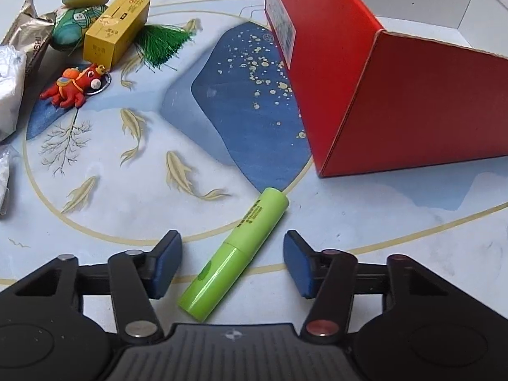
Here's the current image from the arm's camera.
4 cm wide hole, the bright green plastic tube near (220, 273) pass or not Yes
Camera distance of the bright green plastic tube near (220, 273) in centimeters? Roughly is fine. Approximately 14 cm
